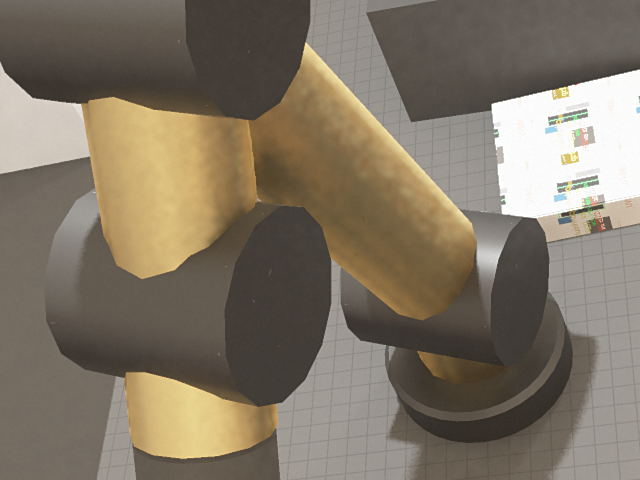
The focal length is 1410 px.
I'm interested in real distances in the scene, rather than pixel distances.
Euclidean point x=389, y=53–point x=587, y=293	9.6 inches
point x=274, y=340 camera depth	25.2 inches
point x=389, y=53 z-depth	42.1 inches
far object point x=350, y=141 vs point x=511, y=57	point x=511, y=57
